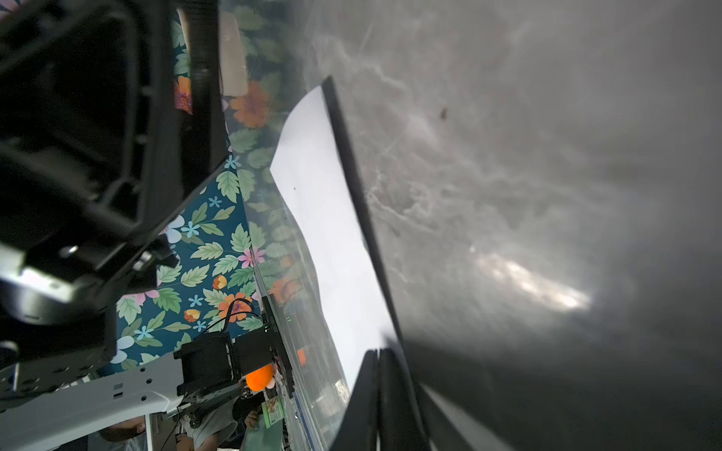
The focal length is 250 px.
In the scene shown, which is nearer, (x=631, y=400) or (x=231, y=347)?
(x=631, y=400)

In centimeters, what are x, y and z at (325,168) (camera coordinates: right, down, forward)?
(-1.9, -2.0, 10.5)

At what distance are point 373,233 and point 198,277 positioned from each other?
2.617ft

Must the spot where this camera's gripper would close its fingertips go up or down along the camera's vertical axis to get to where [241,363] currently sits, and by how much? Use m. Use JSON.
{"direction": "down", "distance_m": 0.182}

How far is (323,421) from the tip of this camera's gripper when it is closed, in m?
0.179

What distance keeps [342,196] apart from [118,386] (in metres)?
0.474

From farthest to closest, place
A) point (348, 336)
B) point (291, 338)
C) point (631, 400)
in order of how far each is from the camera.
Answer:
point (291, 338), point (348, 336), point (631, 400)

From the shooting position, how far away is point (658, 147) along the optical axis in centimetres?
3.0

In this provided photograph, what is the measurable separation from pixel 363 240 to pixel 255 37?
164mm

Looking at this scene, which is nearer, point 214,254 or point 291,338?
point 291,338

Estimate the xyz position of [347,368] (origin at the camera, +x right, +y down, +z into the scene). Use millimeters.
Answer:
(-13, 75, 135)

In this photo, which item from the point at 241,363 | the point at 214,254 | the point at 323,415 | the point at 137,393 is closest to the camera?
the point at 323,415

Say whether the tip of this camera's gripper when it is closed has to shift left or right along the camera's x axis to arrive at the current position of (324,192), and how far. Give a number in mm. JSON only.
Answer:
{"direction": "left", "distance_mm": 22}

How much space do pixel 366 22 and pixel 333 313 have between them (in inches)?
4.76

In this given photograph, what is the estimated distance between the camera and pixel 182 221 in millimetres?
646

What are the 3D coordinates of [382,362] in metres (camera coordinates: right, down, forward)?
(0.004, 0.045, 0.085)

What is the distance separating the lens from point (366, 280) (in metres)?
0.098

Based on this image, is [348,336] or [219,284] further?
[219,284]

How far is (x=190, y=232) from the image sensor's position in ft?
2.171

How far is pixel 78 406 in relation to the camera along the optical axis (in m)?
0.314

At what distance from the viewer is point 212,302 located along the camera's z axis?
0.741 m

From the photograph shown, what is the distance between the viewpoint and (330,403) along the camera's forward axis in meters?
0.186

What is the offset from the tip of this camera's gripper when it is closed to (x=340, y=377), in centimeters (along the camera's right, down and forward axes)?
(-2.0, 3.7, 5.5)

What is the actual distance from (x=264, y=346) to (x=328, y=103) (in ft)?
1.562

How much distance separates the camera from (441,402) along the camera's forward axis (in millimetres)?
73

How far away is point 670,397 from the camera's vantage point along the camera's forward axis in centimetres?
3.3
